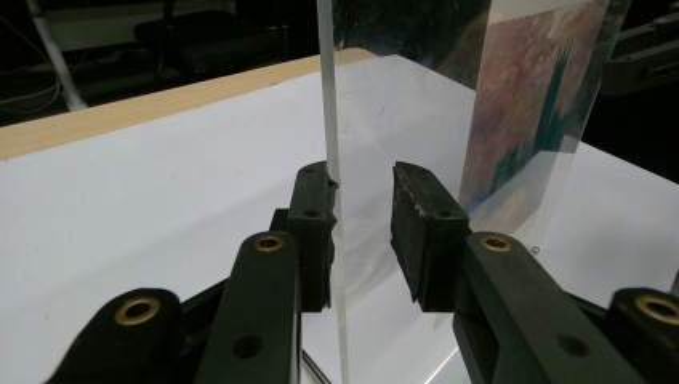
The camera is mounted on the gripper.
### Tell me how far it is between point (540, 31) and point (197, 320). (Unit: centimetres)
Approximately 16.8 cm

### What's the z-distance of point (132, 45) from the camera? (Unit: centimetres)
Approximately 183.3 cm

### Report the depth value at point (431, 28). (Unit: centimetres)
Approximately 9.5 cm

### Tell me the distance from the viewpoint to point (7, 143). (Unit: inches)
Approximately 15.2 in

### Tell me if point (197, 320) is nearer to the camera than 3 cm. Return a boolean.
False

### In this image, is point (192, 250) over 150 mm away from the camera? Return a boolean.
True

